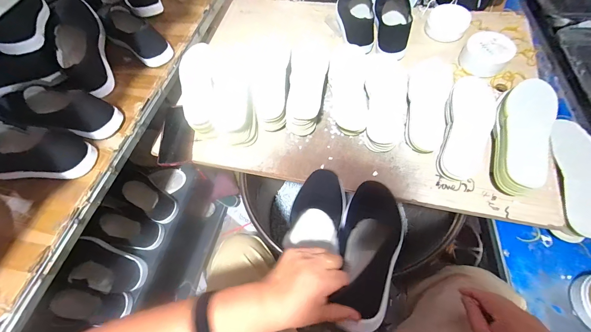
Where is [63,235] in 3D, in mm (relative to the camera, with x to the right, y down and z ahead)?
(-406, 121, 455)

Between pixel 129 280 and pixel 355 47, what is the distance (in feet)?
2.671

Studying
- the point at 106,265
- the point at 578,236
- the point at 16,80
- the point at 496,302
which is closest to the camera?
the point at 496,302

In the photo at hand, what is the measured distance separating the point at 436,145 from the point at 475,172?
0.092 metres

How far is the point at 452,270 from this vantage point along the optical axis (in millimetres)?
495

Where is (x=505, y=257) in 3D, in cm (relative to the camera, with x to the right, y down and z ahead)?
(41.8, 18.3, 51.8)

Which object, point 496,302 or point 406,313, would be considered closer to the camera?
point 496,302

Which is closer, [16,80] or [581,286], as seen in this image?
[581,286]

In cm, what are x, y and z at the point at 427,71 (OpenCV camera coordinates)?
(33.3, -24.0, 65.8)

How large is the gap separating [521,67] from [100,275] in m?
1.203

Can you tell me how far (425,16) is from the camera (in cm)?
74.9

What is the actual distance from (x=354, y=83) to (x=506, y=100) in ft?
1.120

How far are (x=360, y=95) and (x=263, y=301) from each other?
47.1cm

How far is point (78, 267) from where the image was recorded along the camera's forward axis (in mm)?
669

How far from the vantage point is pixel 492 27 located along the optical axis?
0.717 meters

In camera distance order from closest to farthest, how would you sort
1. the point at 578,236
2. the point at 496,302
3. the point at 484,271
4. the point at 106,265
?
1. the point at 496,302
2. the point at 484,271
3. the point at 578,236
4. the point at 106,265

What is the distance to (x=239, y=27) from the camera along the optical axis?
80.6 cm

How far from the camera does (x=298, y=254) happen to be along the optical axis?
33.4cm

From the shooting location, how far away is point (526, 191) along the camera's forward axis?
0.498 m

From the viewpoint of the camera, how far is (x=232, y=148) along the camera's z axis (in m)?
0.614

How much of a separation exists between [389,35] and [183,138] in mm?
607

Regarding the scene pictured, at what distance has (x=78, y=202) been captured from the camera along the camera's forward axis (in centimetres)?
47.9

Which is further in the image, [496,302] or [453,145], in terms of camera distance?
[453,145]
